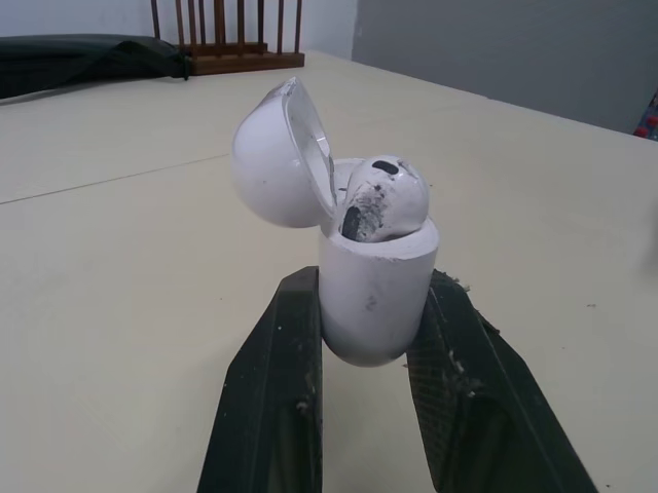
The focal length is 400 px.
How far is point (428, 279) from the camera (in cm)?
7.1
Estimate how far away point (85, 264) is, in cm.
18.5
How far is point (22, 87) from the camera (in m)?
0.394
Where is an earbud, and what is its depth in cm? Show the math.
Position in the image: (387, 197)
Edges: (345, 199), (428, 199)
Span in the image = 428 − 345 = 83 px
Real span ≈ 1.4 cm
Depth = focal length × real span ÷ span in the image = 400 × 1.4 ÷ 83 = 6.7 cm
